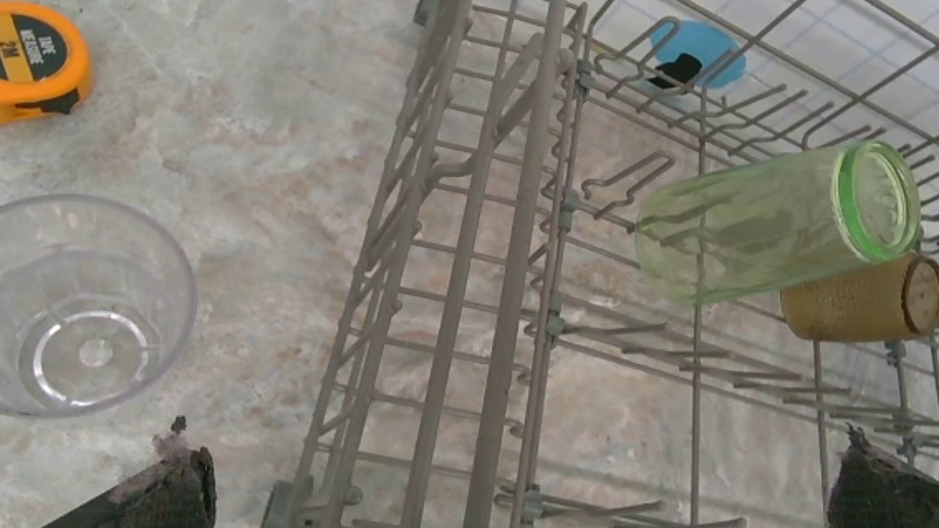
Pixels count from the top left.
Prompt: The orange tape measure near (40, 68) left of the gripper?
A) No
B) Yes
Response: B)

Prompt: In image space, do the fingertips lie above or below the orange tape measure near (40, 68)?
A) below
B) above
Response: A)

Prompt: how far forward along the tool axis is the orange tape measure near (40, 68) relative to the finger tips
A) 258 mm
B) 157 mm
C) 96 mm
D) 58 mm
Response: A)

